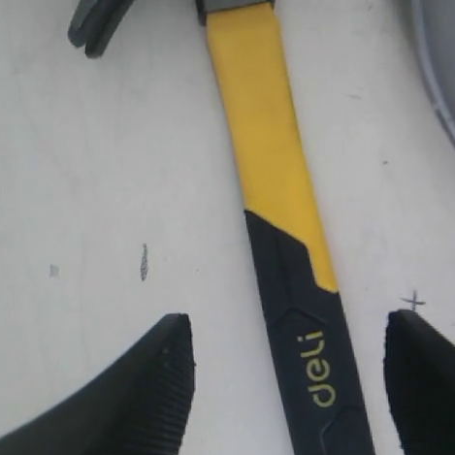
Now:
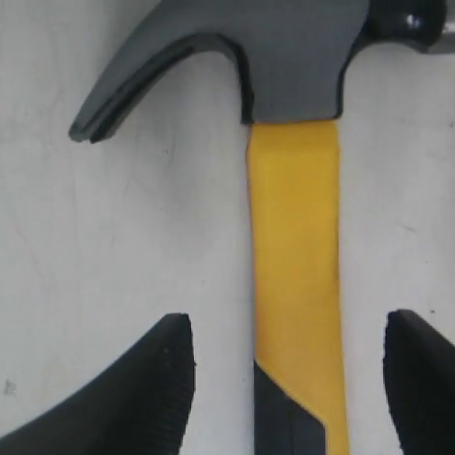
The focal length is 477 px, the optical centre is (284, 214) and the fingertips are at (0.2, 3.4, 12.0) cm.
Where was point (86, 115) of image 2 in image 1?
[81, 15]
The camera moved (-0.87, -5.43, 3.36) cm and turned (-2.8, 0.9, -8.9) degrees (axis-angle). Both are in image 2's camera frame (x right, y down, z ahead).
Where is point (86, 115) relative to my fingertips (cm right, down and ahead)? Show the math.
Same point in image 1: (81, 15)
Lens distortion: small
With the camera's turn undone = (81, 15) rotated by (2.8, -0.9, 8.9) degrees = (103, -45)
Shift in y = -45 - 115 = -160 px
Pixels from centre = -45 - 214 = -259 px
Depth = (focal length * move down - pixels from centre * move ahead) / shift = (477 * (-5.43) - (-259) * 3.36) / (-160) = (-2590.11 - (-870.24)) / (-160) = -1719.87 / (-160) = 10.7 cm
Right of the camera = (x - centre x) * depth / focal length = (86 - 284) * 10.7 / 477 = -4.4 cm
Down from the camera = (y - centre y) * depth / focal length = (115 - 214) * 10.7 / 477 = -2.2 cm
From the fingertips = (right, down, depth) - fingertips = (-4.4, -2.2, 10.7) - (0.2, 3.4, 12.0) = (-4.6, -5.6, -1.3) cm
Would closing now pinch that exact spot? no
